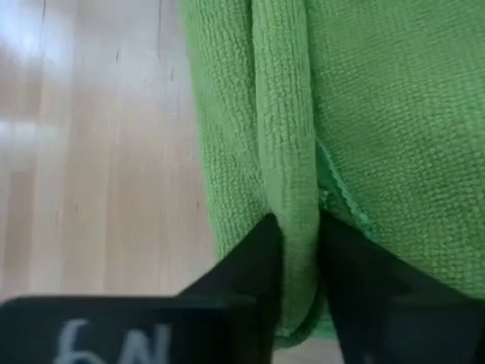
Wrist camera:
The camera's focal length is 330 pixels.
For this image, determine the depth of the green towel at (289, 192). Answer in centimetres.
9.9

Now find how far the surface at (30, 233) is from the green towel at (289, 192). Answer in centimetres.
19.6

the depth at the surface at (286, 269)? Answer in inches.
3.6

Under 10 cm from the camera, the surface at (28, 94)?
no

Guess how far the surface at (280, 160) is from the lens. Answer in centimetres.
10.2

